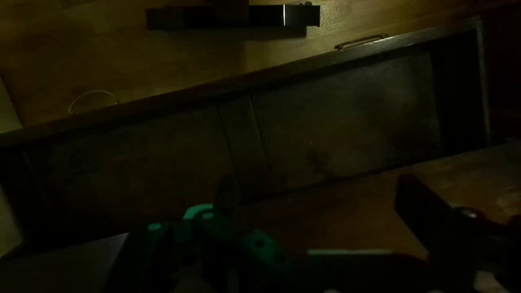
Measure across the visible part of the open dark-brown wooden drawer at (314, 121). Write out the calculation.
Actual size ≈ 89.6 cm
Endpoints: (6, 195), (482, 81)
Size in the image = √((482 - 6)² + (195 - 81)²) = 489 px
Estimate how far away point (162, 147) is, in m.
0.60
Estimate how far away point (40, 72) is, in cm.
121.8
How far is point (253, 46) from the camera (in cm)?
121.7
